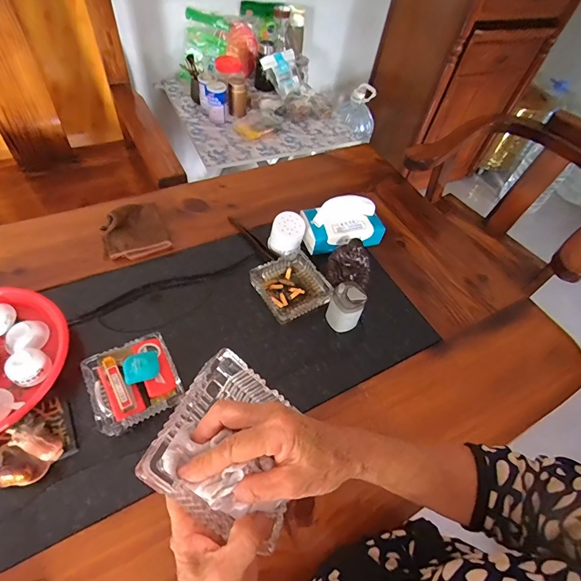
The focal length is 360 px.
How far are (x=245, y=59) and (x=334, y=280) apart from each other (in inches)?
49.60

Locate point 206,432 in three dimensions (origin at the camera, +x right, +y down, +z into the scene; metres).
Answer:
(-0.067, 0.112, 0.286)

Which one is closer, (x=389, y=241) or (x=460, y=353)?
(x=460, y=353)

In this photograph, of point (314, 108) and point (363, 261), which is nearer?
point (363, 261)

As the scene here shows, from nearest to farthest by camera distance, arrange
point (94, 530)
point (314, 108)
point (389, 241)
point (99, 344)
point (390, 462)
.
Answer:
point (390, 462) < point (94, 530) < point (99, 344) < point (389, 241) < point (314, 108)

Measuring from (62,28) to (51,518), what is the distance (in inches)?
57.31

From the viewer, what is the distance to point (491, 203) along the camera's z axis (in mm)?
2081

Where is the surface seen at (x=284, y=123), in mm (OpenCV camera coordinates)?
(-23, -596, 1295)

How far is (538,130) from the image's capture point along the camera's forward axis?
1.129 metres

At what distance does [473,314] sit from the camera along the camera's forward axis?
2.283ft

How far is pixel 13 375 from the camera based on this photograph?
1.718ft

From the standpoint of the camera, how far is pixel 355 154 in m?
0.962

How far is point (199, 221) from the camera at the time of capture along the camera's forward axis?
2.552 ft

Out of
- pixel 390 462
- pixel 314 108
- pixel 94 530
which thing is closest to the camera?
pixel 390 462

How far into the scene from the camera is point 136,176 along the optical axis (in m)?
1.426

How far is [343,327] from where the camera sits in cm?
65.0

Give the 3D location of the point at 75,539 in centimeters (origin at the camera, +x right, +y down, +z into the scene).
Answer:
(-26.2, 30.4, 44.1)

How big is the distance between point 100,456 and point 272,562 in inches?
10.62

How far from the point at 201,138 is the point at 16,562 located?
1180 mm

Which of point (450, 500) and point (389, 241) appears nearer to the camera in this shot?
point (450, 500)

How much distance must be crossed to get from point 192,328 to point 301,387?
0.735ft

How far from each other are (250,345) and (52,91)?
1.322 metres

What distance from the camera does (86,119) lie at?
1.406 meters
